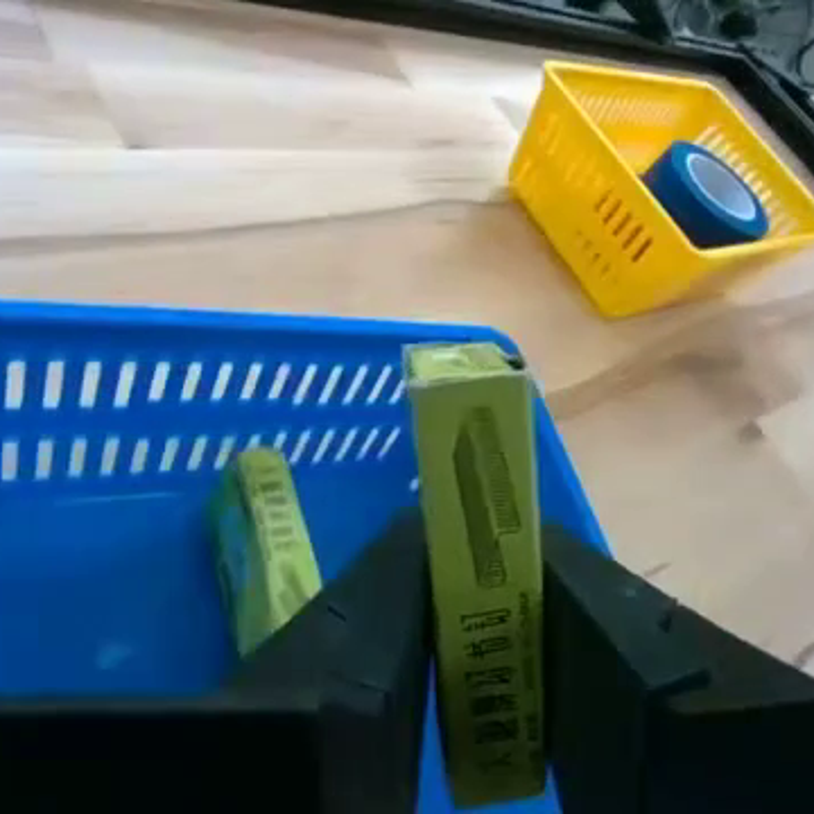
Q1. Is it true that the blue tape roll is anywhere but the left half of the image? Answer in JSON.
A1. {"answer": "yes"}

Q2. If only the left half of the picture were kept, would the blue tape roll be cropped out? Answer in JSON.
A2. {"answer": "yes"}

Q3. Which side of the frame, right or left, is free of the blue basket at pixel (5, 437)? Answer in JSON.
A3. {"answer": "right"}

